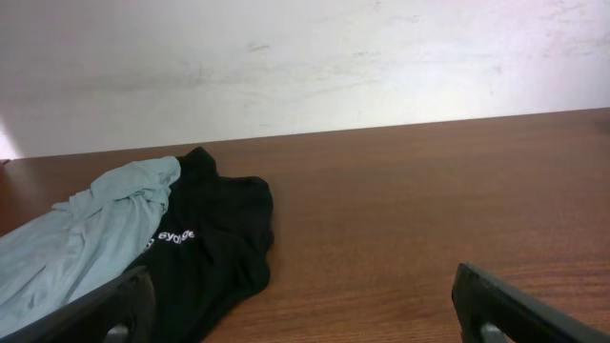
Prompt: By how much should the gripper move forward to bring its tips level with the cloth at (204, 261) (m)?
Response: 0.162 meters

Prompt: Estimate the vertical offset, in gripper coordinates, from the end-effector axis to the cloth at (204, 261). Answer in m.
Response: 0.139 meters down

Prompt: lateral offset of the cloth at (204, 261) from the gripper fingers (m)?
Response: 0.099 meters to the left

